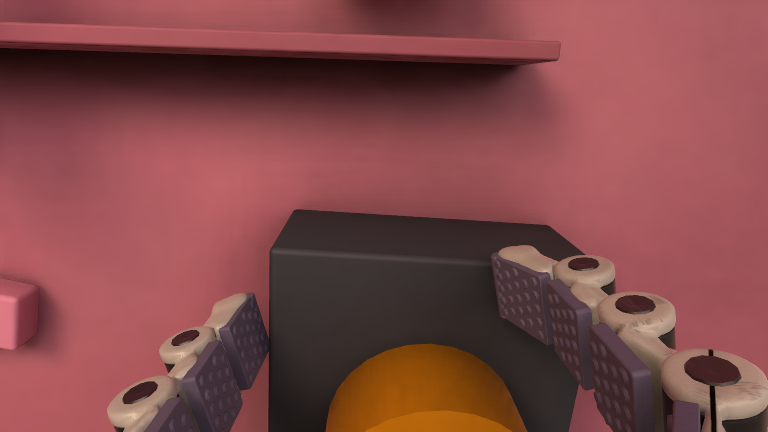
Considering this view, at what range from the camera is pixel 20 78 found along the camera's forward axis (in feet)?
0.58

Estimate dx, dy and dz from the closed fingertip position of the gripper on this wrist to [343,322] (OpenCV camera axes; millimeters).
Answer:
(-14, 5, 7)

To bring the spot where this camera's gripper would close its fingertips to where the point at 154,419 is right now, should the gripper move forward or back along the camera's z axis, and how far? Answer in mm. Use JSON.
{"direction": "back", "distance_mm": 47}

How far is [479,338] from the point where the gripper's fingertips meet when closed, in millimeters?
35

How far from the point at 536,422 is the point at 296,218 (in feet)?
0.38

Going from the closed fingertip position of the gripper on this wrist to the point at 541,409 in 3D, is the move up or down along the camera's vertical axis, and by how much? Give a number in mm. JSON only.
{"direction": "down", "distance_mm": 39}

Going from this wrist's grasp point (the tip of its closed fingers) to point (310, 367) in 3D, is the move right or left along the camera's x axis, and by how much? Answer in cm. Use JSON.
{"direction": "left", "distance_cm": 2.6}

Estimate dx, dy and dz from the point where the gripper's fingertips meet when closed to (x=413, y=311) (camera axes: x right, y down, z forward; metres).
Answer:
(0.009, 0.001, 0.007)

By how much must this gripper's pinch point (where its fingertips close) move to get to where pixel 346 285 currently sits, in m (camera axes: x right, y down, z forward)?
(-0.013, -0.008, 0.004)

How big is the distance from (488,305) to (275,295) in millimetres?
70

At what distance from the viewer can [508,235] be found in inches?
7.03

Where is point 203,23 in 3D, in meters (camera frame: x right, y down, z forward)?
(-0.068, -0.072, 0.173)

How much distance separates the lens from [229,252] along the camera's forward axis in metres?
0.20

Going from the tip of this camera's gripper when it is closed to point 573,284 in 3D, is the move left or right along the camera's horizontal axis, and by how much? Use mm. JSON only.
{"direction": "right", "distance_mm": 47}

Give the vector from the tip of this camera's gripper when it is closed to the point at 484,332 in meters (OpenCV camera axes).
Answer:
(0.033, 0.009, 0.010)

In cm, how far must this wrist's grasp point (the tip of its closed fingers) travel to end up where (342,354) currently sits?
2.5

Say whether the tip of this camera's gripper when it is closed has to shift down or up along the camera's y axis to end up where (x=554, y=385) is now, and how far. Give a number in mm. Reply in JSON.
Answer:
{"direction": "down", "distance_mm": 29}

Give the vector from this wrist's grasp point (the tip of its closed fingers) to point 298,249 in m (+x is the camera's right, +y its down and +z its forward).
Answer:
(-0.028, -0.020, 0.001)

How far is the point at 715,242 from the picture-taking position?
0.20 m

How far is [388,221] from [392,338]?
0.159ft
